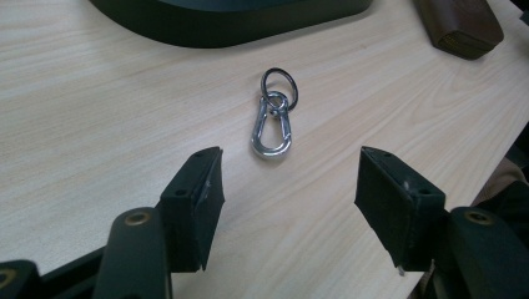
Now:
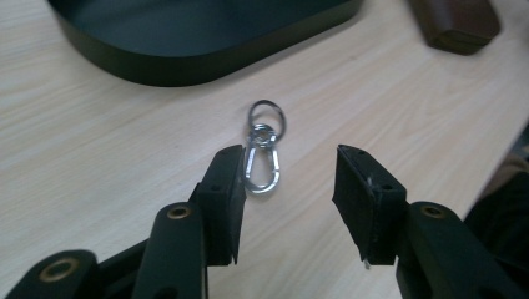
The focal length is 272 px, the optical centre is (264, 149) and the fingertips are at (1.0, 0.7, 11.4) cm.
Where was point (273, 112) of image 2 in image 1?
[286, 83]
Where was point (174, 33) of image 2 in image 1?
out of view
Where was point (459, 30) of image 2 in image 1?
[465, 32]
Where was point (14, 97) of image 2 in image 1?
[16, 33]
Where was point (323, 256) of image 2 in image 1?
[333, 227]
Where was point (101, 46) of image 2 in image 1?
out of view
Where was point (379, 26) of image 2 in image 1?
[388, 23]
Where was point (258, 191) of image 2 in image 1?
[270, 153]
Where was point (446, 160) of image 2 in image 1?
[451, 150]
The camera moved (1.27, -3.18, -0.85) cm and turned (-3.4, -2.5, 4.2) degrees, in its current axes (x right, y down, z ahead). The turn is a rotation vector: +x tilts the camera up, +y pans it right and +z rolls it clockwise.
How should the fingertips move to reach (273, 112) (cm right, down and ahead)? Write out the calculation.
Same point in image 1: (286, 83)
Lens distortion: small
Without the rotation = (286, 83) rotated by (3.4, 2.5, -4.2) degrees = (293, 63)
Parallax in y = 63 - 112 = -49 px
Pixels from centre = 63 - 149 = -86 px
Depth = (focal length * move down - pixels from centre * move ahead) / parallax = (272 * (-3.18) - (-86) * (-0.85)) / (-49) = (-864.96 - 73.1) / (-49) = -938.06 / (-49) = 19.1 cm
Right of the camera = (x - centre x) * depth / focal length = (273 - 264) * 19.1 / 272 = 0.6 cm
Down from the camera = (y - centre y) * depth / focal length = (112 - 149) * 19.1 / 272 = -2.6 cm
Offset = (right, down, depth) - fingertips = (0.6, -2.6, 19.1) - (1.0, 0.7, 11.4) = (-0.4, -3.3, 7.7) cm
Is that point where the fingertips would close? no
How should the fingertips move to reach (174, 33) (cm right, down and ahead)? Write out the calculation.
Same point in image 1: out of view, so can't triangulate
Depth by eye ≈ 20.6 cm
Right of the camera = (x - centre x) * depth / focal length = (174 - 264) * 20.6 / 272 = -6.8 cm
Down from the camera = (y - centre y) * depth / focal length = (33 - 149) * 20.6 / 272 = -8.8 cm
Offset = (right, down, depth) - fingertips = (-6.8, -8.8, 20.6) - (1.0, 0.7, 11.4) = (-7.8, -9.5, 9.2) cm
Is that point where the fingertips would close? no
